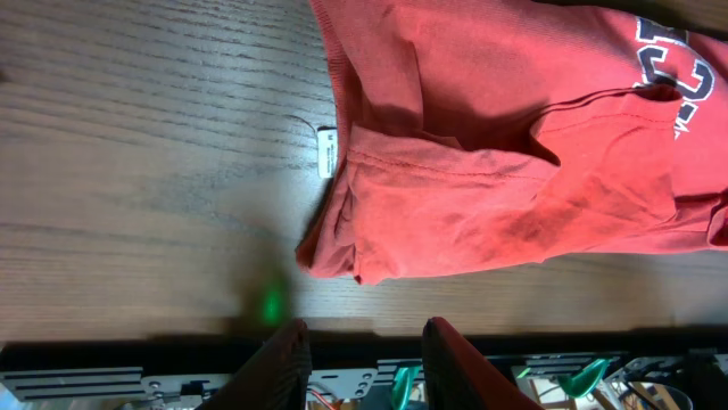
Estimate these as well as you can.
hand lateral shift for the T-shirt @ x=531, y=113: right: 8.4 centimetres
approach-axis distance from the gripper tips to the white tag: 12.2 centimetres
fingertips to the T-shirt along approach axis: 11.8 centimetres
